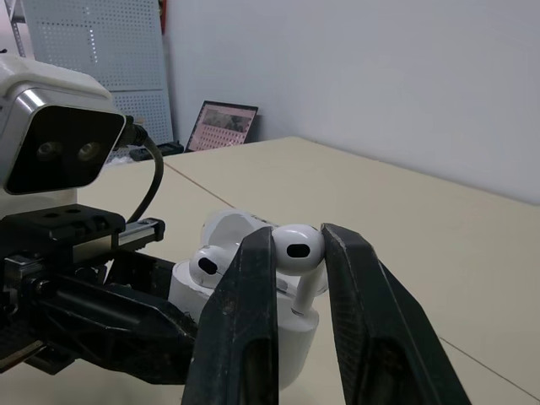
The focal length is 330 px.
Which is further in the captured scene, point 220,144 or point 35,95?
point 220,144

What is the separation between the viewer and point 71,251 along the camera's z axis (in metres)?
0.121

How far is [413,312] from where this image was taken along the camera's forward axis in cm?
6.4

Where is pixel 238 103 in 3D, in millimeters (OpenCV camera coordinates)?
(-98, -315, 1024)

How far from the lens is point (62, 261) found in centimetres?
12.0

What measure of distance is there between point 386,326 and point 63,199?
0.145 meters

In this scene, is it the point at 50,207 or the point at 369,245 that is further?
the point at 50,207

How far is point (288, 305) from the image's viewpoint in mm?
108

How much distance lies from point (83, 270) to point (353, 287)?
0.109 m

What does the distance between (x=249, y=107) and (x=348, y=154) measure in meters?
0.371

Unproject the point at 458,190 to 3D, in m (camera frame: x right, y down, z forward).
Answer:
(0.329, -0.025, 0.568)

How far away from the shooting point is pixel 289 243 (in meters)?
0.092

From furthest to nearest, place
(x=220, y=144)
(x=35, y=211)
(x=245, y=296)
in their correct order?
1. (x=220, y=144)
2. (x=35, y=211)
3. (x=245, y=296)

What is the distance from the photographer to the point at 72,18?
100.5cm

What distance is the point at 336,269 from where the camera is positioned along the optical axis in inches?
3.14

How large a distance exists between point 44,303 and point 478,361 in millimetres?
285

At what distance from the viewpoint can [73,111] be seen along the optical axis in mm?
111
